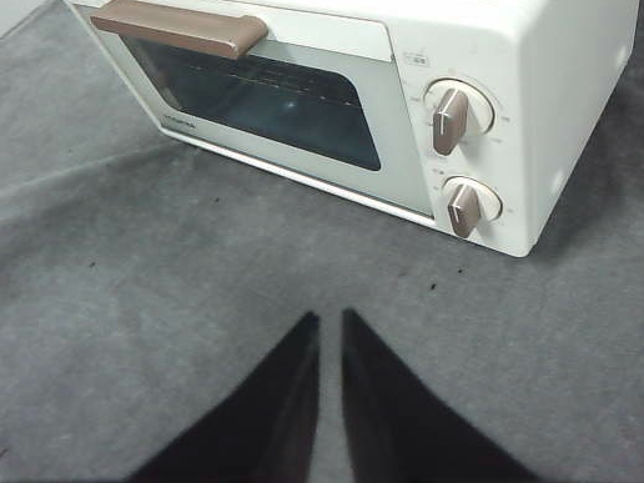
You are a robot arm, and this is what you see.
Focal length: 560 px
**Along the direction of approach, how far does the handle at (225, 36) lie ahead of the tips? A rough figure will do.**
Approximately 8 in.

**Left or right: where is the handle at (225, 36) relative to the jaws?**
Left, no doubt.

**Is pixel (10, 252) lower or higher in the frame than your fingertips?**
In the frame, pixel (10, 252) appears higher than the fingertips.

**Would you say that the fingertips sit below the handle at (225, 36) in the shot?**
Yes.

